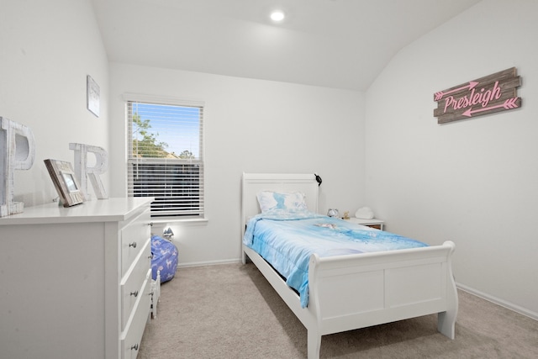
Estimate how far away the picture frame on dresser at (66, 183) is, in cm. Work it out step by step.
Edge pixels: (53, 159), (72, 206)
Physical size ~ 25.4 cm
Size in pixels = sqrt((72 - 53)**2 + (206 - 159)**2) = 51 px
Focal length ~ 280 px
Depth = focal length * physical size / size in pixels = 280 * 25.4 / 51 = 139.5 cm
